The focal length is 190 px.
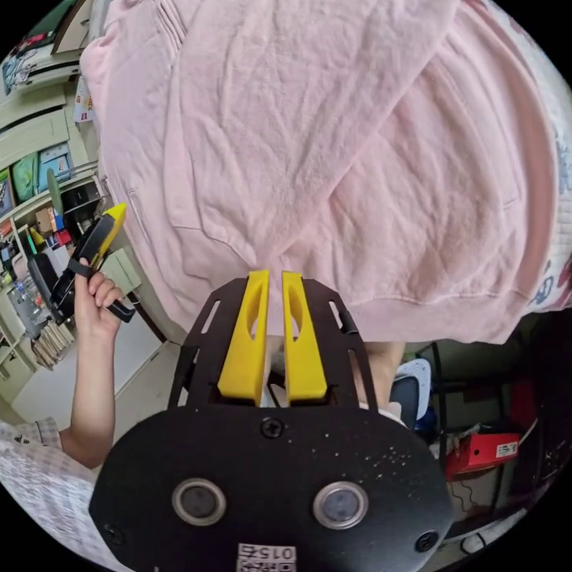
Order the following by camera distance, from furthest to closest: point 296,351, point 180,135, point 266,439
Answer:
point 180,135 > point 296,351 > point 266,439

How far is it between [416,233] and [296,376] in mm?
227

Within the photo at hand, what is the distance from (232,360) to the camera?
69 mm

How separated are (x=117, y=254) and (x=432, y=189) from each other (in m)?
2.653

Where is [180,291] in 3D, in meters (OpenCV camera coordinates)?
(-0.248, 0.013, 0.417)

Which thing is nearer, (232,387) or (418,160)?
(232,387)

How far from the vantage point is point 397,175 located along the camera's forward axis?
0.175 metres

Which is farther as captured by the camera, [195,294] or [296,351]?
[195,294]

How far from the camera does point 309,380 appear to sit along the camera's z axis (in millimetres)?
64

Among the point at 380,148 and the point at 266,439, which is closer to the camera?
the point at 266,439

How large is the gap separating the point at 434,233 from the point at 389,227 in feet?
0.188

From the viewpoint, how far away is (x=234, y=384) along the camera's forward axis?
62 millimetres

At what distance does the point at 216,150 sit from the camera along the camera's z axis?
21.5 centimetres

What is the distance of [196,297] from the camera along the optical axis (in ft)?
1.348

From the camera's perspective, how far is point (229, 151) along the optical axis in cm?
21.2

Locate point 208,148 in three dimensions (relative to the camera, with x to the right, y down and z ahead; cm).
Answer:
(-10.5, -18.9, 21.6)

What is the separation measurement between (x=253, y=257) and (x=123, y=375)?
10.975ft

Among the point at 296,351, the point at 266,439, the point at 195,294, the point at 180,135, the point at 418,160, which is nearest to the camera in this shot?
the point at 266,439

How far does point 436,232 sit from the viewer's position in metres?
0.189

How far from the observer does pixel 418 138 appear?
5.54 inches

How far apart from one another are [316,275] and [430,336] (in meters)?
0.225

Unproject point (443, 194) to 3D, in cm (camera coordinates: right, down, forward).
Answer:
(17.6, -9.8, 16.1)
